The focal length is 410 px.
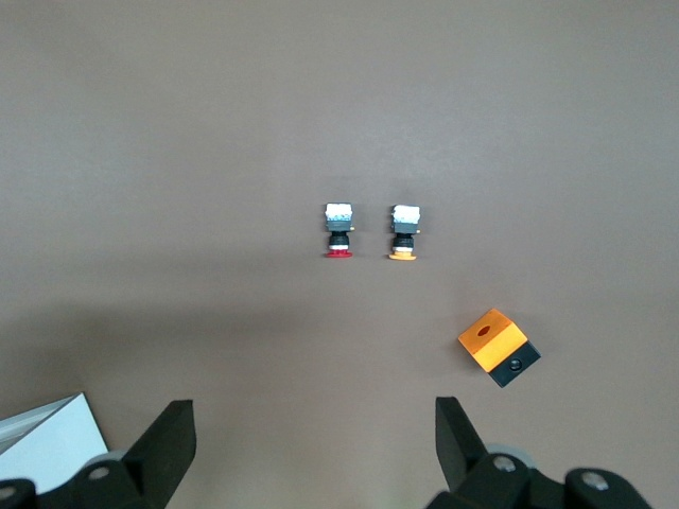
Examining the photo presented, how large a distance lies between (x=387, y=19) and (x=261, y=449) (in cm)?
66.5

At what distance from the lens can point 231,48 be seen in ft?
1.842

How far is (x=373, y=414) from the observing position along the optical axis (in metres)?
0.642

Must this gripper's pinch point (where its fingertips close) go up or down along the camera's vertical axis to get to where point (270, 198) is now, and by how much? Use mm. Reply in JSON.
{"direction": "up", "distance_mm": 142}

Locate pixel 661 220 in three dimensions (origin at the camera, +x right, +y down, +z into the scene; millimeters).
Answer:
(469, -53, 597)

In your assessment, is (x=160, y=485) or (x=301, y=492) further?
(x=301, y=492)

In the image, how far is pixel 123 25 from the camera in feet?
1.827

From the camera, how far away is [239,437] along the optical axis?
0.646 metres

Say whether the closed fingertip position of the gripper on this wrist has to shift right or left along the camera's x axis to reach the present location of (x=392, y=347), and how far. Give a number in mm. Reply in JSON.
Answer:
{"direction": "right", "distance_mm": 87}

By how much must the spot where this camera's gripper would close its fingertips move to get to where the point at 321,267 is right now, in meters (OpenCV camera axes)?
(-0.019, -0.043, 0.444)

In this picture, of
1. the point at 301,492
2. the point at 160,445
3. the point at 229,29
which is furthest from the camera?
the point at 301,492

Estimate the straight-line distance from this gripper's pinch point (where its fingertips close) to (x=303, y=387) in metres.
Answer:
0.495

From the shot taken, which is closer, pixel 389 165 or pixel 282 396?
pixel 389 165

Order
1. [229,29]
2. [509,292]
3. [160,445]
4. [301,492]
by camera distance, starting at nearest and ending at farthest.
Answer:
1. [160,445]
2. [229,29]
3. [509,292]
4. [301,492]

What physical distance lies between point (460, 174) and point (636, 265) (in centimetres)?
30.0

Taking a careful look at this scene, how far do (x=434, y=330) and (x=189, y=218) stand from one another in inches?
15.72

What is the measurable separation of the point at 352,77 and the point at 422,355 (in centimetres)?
41.9

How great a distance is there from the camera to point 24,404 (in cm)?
63.3

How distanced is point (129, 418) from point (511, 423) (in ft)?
1.974

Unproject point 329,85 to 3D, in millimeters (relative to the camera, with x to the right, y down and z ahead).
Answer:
(-18, -238, 569)

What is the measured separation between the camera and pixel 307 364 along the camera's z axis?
0.629 meters

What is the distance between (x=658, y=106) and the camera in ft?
1.884

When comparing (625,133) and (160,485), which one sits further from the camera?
(625,133)

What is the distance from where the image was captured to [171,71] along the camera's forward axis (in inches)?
22.28

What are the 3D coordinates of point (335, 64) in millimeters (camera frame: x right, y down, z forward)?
(-9, -266, 565)

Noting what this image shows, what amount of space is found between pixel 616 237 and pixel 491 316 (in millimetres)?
220

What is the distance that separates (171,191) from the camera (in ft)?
1.936
